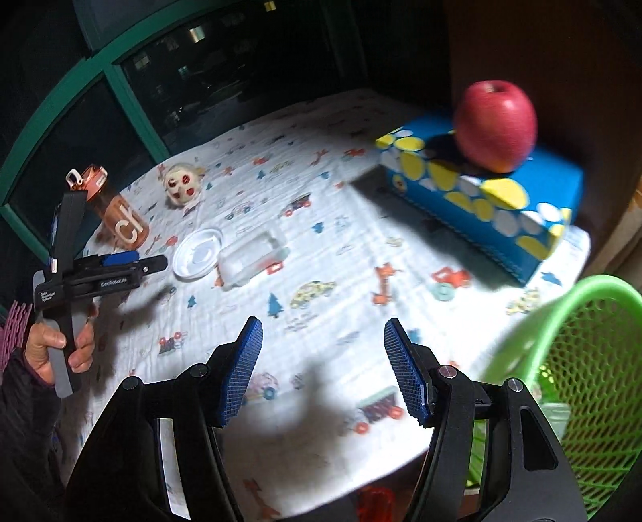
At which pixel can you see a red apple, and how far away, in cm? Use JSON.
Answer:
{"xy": [496, 125], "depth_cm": 13.5}

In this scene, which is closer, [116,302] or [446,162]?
[446,162]

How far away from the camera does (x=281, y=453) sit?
6.39 inches

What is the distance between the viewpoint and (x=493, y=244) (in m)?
0.199

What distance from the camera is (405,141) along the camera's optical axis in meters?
0.242

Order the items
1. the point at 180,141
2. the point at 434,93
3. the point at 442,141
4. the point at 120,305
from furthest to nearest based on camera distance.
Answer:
the point at 180,141 > the point at 434,93 > the point at 120,305 > the point at 442,141

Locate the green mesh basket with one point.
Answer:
(594, 361)

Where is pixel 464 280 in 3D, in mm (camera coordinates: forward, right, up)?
(215, 139, -21)

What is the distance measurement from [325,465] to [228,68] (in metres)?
0.787

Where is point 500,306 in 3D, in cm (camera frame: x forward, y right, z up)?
(18.6, 16.7, -4.4)

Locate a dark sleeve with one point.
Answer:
(24,402)

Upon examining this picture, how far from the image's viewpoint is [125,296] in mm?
348

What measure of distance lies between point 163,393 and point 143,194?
0.702 metres

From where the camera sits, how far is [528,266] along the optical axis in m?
0.168

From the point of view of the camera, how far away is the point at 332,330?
228 mm

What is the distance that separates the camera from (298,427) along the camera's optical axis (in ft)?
0.577

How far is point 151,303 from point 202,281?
4.33 inches

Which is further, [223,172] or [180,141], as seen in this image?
[180,141]

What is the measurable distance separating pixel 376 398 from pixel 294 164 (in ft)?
1.298

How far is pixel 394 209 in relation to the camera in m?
0.300
